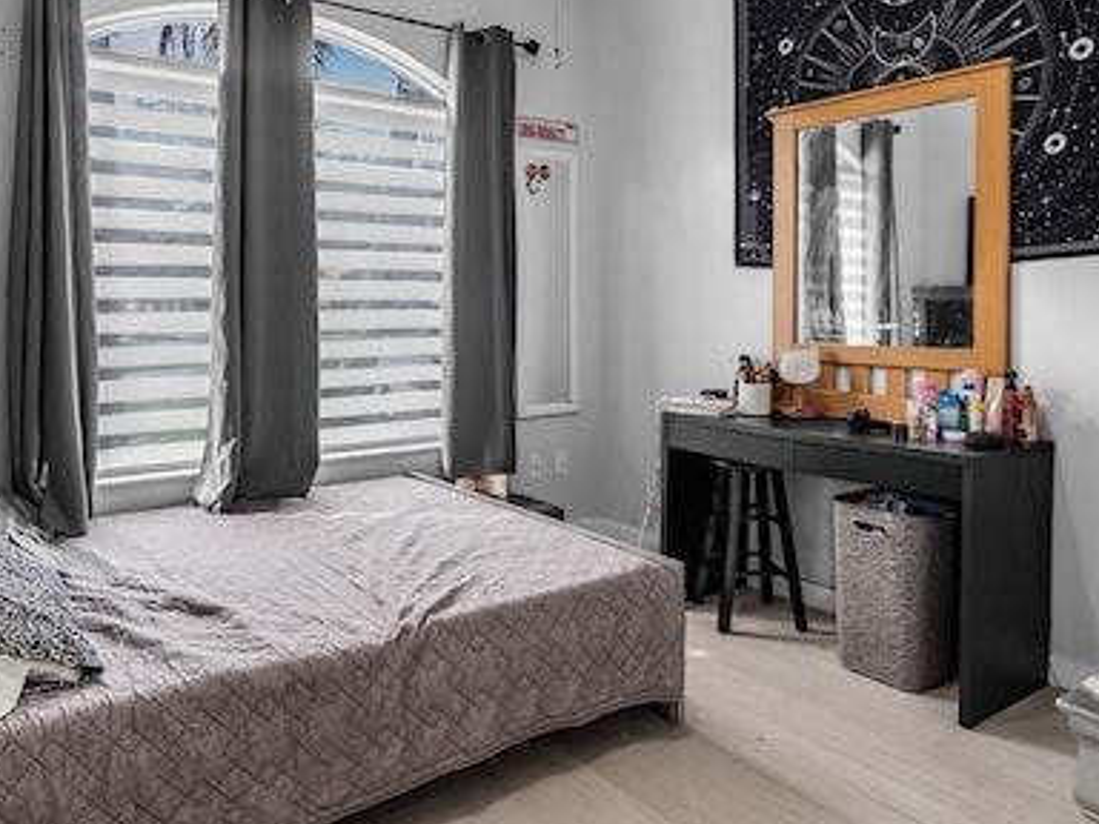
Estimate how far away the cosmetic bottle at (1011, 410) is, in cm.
264.1
